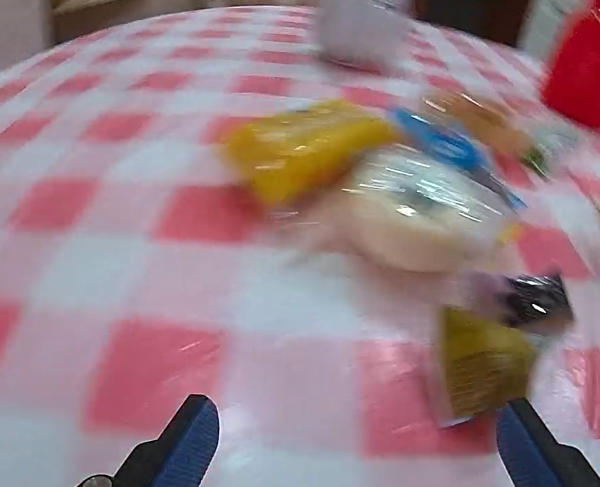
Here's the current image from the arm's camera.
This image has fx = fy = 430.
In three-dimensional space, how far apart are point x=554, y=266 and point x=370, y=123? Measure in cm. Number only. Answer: 15.0
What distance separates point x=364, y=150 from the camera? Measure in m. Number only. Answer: 0.267
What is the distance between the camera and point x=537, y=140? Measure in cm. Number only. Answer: 33.6
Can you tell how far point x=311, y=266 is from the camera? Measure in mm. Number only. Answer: 215
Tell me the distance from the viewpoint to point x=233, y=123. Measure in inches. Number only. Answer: 13.3
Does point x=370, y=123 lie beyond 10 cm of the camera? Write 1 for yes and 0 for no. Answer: 1
